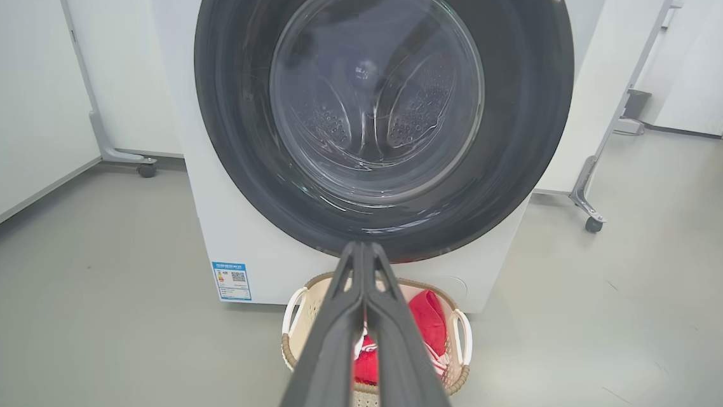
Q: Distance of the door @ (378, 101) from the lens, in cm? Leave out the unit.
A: 48.6
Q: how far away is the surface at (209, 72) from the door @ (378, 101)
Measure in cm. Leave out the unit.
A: 24.1
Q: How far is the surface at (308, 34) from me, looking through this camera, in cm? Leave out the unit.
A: 43.5
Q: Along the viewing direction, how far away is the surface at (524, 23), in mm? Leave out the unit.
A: 358
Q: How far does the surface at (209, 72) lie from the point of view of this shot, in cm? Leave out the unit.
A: 42.0
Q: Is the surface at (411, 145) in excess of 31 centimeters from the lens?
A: Yes
